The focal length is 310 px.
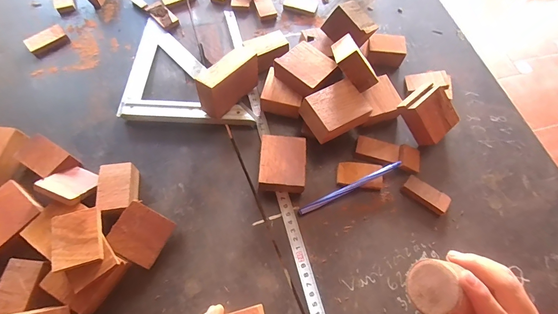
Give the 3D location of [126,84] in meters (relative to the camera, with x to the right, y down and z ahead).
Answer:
(-0.214, -0.102, 0.434)

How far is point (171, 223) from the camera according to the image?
0.350 m

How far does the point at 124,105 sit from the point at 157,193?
134 millimetres

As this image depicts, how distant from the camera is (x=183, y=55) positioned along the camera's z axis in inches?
18.25

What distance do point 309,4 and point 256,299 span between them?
0.456m

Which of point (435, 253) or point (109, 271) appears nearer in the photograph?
point (109, 271)

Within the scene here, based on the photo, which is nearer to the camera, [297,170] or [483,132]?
[297,170]

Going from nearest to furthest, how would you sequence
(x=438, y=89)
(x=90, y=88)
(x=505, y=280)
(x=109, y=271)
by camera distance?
(x=505, y=280) → (x=109, y=271) → (x=438, y=89) → (x=90, y=88)

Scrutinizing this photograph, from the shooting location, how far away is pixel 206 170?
390 mm

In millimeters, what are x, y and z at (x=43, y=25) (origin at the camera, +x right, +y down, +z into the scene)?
(-371, -207, 484)

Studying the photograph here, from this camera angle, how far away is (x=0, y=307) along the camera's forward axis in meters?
0.293

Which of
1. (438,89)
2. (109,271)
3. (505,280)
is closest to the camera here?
(505,280)

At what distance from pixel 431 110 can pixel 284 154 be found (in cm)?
19.3

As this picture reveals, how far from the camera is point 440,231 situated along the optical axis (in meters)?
0.364

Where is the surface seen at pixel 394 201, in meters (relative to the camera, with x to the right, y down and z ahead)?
(0.142, 0.055, 0.377)

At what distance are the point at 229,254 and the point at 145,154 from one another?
0.555 feet

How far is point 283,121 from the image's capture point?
0.421 meters

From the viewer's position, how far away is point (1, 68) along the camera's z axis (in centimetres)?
44.9

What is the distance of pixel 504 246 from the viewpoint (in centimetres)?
35.9

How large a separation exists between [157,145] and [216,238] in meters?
0.146

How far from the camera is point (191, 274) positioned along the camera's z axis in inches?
13.26

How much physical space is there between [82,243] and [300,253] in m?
0.223

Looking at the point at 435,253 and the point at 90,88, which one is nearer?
the point at 435,253
